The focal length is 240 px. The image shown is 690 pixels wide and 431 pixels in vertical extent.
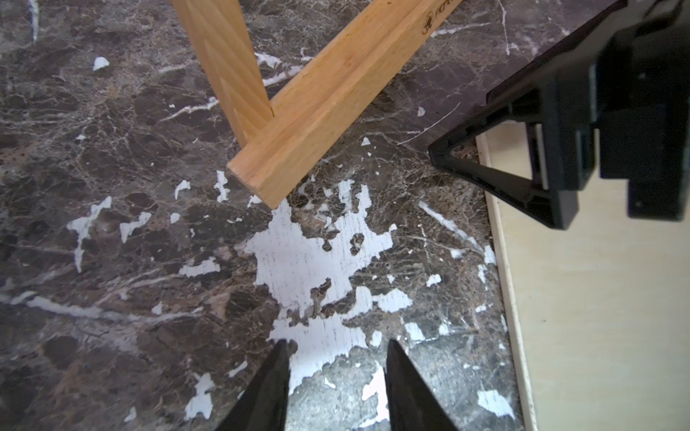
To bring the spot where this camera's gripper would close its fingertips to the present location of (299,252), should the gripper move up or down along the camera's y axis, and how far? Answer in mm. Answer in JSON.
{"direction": "up", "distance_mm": 27}

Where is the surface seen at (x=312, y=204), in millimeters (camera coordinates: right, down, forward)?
(-17, -6, 166)

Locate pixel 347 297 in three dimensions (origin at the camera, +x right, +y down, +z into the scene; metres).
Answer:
(0.007, 0.051, 0.158)

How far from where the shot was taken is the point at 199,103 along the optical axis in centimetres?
16.9

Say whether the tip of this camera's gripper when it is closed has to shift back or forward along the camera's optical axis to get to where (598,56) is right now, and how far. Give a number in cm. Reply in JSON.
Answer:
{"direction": "back", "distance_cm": 1.8}

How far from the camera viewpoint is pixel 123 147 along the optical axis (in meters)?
0.157

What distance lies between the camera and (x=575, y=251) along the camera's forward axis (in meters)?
0.181

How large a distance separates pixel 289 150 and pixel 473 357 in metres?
0.170

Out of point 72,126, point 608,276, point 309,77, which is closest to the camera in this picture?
point 309,77

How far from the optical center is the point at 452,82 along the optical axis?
0.199 meters

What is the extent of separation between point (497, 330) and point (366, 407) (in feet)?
0.331

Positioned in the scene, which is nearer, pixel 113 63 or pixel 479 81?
pixel 113 63

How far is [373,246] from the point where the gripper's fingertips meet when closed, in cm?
8.1

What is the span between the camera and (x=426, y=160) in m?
0.183

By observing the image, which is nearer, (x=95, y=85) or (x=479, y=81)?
(x=95, y=85)

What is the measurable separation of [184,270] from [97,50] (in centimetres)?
15.7

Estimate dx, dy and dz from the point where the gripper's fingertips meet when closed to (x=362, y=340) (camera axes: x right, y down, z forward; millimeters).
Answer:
(16, 25, 59)

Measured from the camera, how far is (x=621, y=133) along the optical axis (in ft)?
0.275

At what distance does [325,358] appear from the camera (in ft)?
0.491

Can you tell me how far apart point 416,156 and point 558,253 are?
0.125 meters

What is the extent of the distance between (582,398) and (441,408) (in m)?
0.188

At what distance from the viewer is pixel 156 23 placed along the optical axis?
175 millimetres

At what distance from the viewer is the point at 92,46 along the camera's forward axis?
0.166 metres

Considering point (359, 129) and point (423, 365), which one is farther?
point (359, 129)

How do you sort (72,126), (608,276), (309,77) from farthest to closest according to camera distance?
(608,276)
(72,126)
(309,77)

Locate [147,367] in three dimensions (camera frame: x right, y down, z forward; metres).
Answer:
(-0.108, 0.081, 0.137)

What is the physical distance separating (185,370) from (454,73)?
0.904ft
